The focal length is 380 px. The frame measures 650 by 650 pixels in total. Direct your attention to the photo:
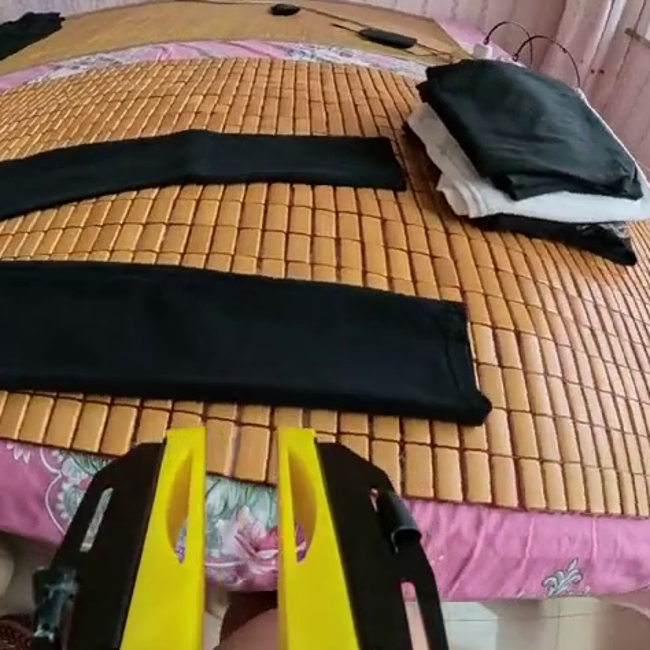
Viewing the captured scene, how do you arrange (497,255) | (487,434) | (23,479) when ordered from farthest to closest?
(497,255)
(487,434)
(23,479)

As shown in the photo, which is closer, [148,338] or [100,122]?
[148,338]

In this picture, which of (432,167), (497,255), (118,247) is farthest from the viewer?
(432,167)

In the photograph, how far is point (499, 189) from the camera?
0.358 m

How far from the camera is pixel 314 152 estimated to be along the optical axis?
1.338ft

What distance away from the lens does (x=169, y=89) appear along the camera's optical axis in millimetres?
515

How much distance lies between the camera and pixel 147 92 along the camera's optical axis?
20.07 inches

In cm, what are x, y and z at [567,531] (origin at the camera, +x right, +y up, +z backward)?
(17.7, -12.7, -21.8)

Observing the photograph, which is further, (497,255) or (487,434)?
(497,255)

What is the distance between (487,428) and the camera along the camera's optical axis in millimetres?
250

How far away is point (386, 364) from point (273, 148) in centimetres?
27.5

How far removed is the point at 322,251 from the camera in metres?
0.320

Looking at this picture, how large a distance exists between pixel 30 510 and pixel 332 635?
0.789 feet

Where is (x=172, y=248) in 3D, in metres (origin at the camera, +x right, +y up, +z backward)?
(-0.121, 0.067, -0.302)

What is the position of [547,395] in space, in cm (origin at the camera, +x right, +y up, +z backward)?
(17.4, -4.4, -27.4)

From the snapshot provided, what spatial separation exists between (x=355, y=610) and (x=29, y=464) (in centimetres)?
23.6

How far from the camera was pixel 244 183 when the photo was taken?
0.368 meters

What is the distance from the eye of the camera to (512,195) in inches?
13.81

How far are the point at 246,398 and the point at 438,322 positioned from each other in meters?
0.151

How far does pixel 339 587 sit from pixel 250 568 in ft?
0.550

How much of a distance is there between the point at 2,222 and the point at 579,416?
564 millimetres

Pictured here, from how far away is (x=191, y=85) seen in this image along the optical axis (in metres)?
0.528

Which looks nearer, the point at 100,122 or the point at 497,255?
the point at 497,255
